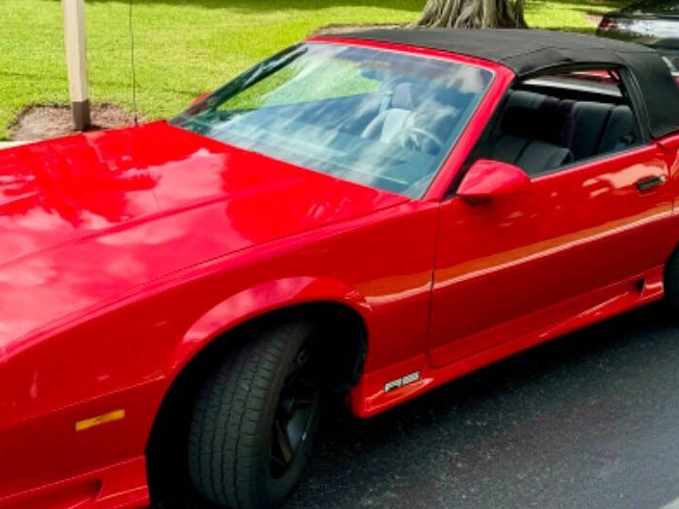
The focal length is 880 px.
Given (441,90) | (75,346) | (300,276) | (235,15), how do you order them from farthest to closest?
(235,15) > (441,90) > (300,276) > (75,346)

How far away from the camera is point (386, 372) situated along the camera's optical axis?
306cm

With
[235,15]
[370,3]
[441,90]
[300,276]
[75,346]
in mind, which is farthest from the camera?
[370,3]

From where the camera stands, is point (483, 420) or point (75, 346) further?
point (483, 420)

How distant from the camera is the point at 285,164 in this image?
10.9ft

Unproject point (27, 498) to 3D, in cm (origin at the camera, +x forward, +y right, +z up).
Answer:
(226, -80, -63)

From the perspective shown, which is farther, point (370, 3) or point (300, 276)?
point (370, 3)

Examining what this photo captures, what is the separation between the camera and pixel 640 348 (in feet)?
13.8

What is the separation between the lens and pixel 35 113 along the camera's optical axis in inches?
324

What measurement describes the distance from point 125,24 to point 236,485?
1247 cm

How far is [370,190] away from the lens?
10.2 feet

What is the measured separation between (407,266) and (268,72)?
1481 millimetres

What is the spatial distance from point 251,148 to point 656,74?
2.01m

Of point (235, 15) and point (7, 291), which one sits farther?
point (235, 15)

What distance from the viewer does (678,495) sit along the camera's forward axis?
10.3 ft

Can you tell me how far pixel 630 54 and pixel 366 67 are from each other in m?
1.31

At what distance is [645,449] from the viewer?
11.2 feet

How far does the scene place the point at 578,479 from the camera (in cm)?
319

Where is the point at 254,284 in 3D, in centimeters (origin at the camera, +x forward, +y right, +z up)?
(260, -25, -9)

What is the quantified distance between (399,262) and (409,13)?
14.9m

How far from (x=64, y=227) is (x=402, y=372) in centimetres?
125

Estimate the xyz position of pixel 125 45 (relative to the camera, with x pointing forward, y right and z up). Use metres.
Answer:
(11.93, -2.94, 2.87)

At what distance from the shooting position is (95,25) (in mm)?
13492
